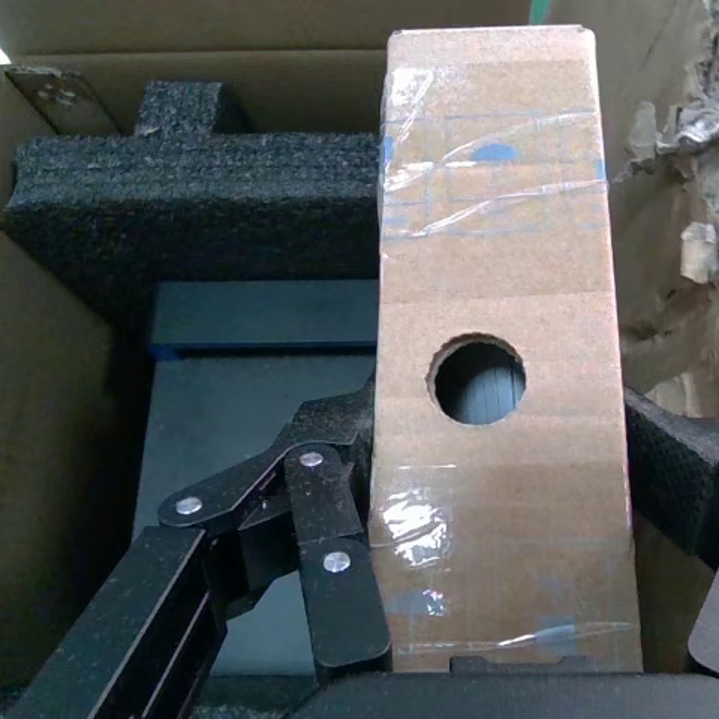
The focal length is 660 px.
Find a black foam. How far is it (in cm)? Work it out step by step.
Location: (228, 210)
Edge pixels: (161, 81), (215, 280)
Apparent size = √((215 − 161)² + (280 − 81)²) = 206 px
Actual size ≈ 11.2 cm
Depth = focal length × actual size ÷ apparent size = 660 × 11.2 ÷ 206 = 35.9 cm
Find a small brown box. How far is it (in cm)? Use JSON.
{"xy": [496, 271], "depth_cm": 13.1}
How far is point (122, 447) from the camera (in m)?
0.447
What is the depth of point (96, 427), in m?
0.419
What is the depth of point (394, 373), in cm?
12.7
